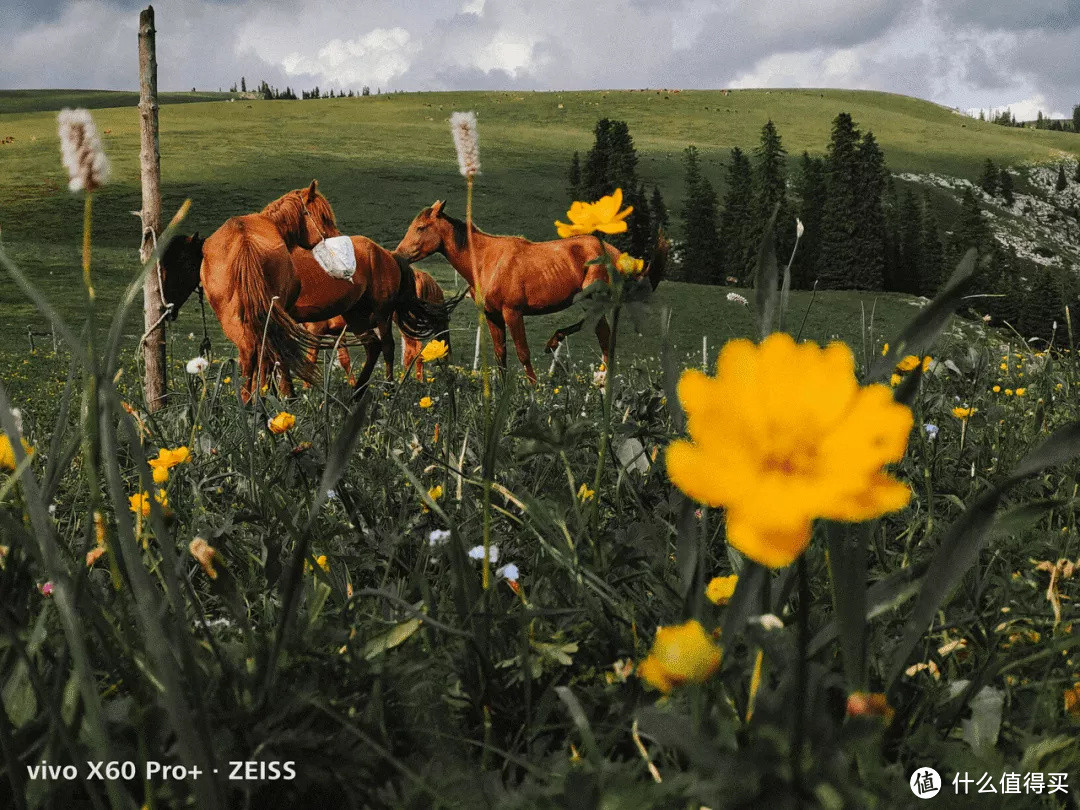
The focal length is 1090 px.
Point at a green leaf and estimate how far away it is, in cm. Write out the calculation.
Position in the image: (928, 320)
Opposite edges: (876, 379), (974, 248)
Size in the image = √((974 - 876)² + (379 - 248)²) = 164 px
Actual size ≈ 6.0 cm
Distance = focal length × actual size / size in the image = 1090 × 6.0 / 164 = 39.9 cm
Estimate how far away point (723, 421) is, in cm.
36.6
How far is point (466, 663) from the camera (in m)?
0.424
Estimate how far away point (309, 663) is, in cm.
41.6
